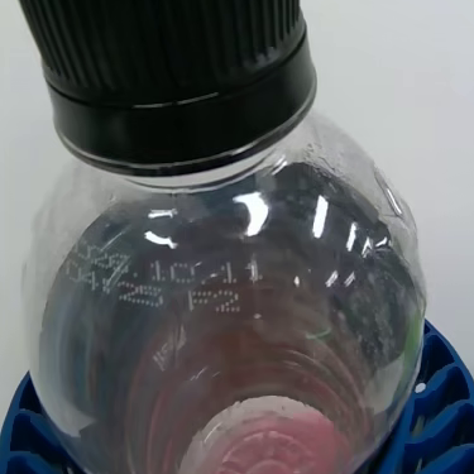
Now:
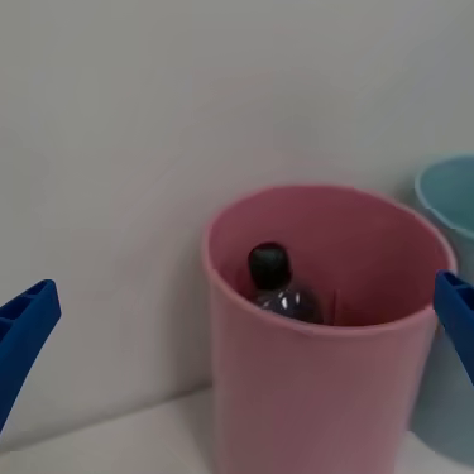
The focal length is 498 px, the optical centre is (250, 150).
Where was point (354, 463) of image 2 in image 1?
out of view
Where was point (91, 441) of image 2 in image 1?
out of view
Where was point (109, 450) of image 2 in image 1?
out of view
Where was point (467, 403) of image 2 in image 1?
out of view
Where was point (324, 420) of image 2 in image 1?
out of view
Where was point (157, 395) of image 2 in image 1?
out of view
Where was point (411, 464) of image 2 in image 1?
out of view
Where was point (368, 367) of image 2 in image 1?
out of view
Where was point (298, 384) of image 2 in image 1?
out of view
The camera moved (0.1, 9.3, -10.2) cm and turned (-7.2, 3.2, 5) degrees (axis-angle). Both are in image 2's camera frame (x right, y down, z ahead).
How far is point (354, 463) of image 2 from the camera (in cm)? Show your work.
Match in image 1: out of view, so can't triangulate
Estimated depth ~ 31.7 cm
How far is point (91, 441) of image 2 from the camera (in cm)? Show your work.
Match in image 1: out of view, so can't triangulate
Estimated depth ~ 42.4 cm
